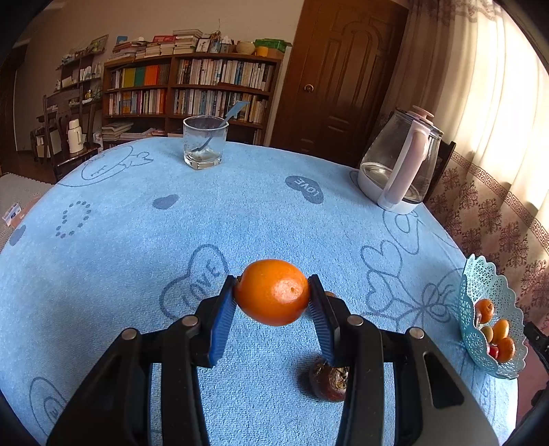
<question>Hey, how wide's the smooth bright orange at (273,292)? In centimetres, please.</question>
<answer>Close to 3.8 centimetres.</answer>
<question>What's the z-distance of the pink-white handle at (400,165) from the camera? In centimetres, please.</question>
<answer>Its depth is about 27.5 centimetres.</answer>
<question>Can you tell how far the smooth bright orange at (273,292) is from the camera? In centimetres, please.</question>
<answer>Close to 9.8 centimetres.</answer>
